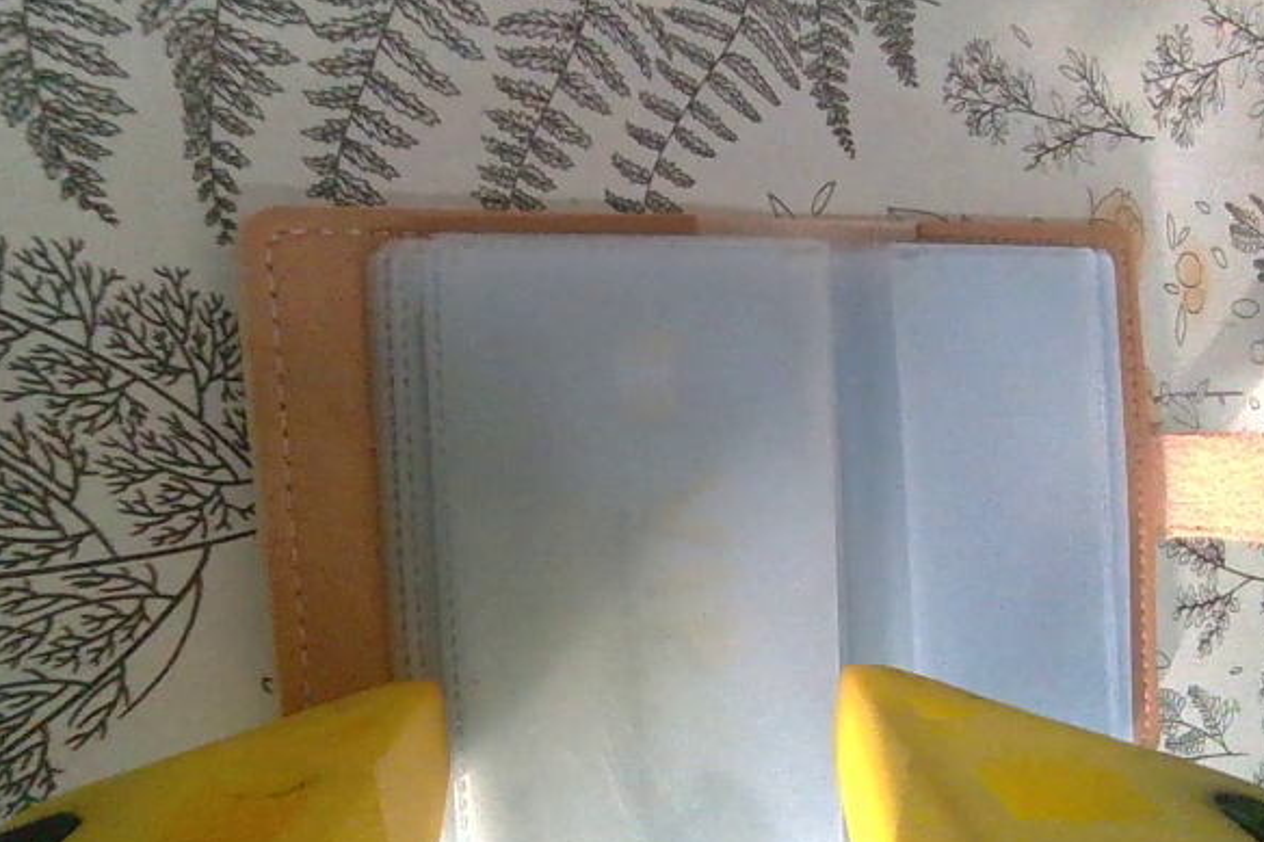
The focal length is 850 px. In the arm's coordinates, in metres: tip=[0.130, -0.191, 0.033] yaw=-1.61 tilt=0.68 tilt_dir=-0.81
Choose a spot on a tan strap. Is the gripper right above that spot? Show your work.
Tan strap: pixel (1236, 494)
Going straight down, the gripper lands at: (600, 689)
Offset right in the picture ≈ 0.139 m
Offset up in the picture ≈ 0.016 m
Picture right, in the arm's axes = (cos(yaw), sin(yaw)) = (cos(-1.61), sin(-1.61)) = (-0.039, -0.999)
Picture up, in the arm's axes = (-sin(yaw), cos(yaw)) = (0.999, -0.039)
Move = offset right × picture right + offset up × picture up = 0.139 × (-0.039, -0.999) + 0.016 × (0.999, -0.039) = (0.011, -0.139) m
Goal = tip + move = (0.130, -0.191) + (0.011, -0.139) = (0.141, -0.330) m
Length of the move = √(0.011² + (-0.139)²) = 0.139 m
Lined up (within 0.02 m)? 0.139 ≥ 0.02, so no
